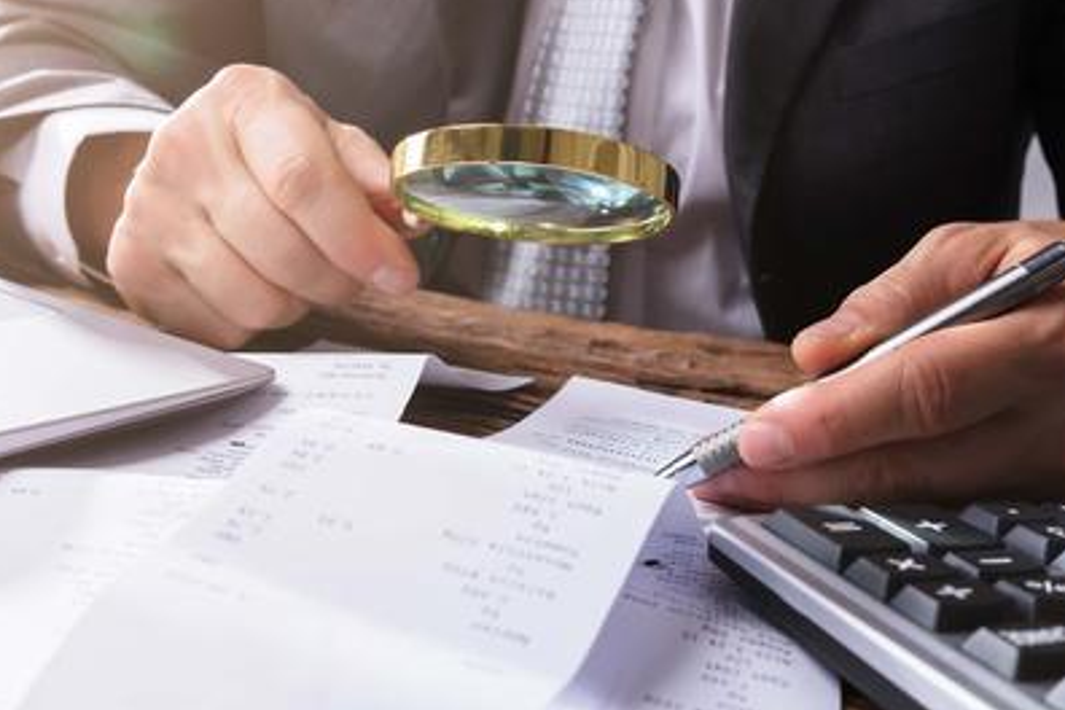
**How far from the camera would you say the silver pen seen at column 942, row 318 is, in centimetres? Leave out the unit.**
40.1

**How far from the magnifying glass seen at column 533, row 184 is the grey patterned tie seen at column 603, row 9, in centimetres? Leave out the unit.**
36.0

